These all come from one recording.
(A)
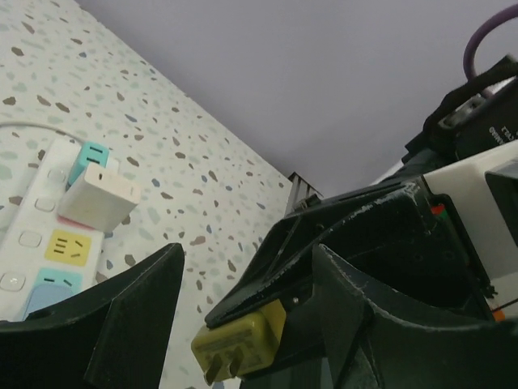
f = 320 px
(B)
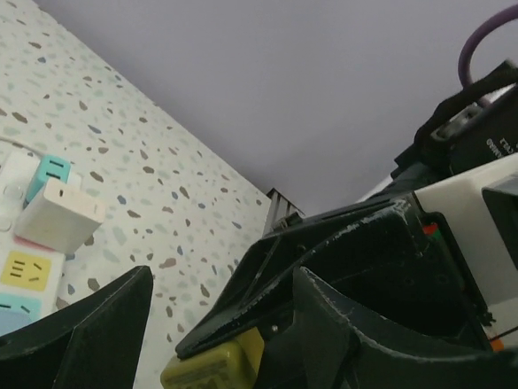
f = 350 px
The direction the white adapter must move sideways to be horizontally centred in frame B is right.
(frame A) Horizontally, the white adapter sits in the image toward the left.
